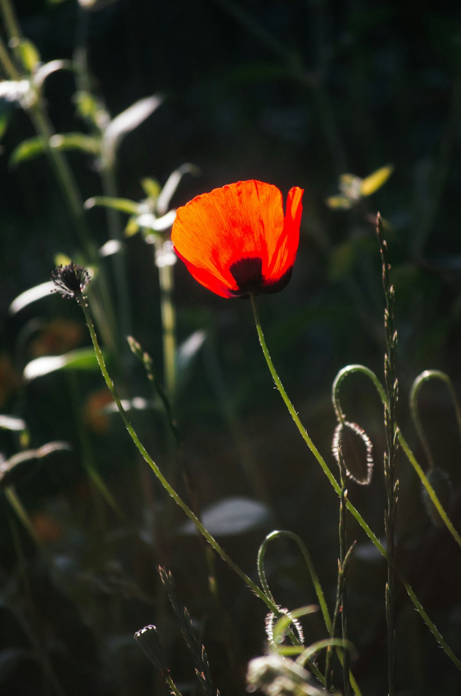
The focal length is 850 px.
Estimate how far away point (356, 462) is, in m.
0.36
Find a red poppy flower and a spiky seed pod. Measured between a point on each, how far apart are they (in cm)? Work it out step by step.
Red poppy flower: pixel (239, 238), depth ≈ 31.8 cm
Spiky seed pod: pixel (354, 451), depth ≈ 36.2 cm
Offset across the image ≈ 9.9 cm
Depth offset = 36.2 - 31.8 = 4.4 cm
Total distance = sqrt(offset across the image^2 + depth offset^2) = sqrt(9.9^2 + 4.4^2) = 10.8 cm
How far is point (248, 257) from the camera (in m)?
0.33
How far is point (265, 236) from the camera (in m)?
0.32
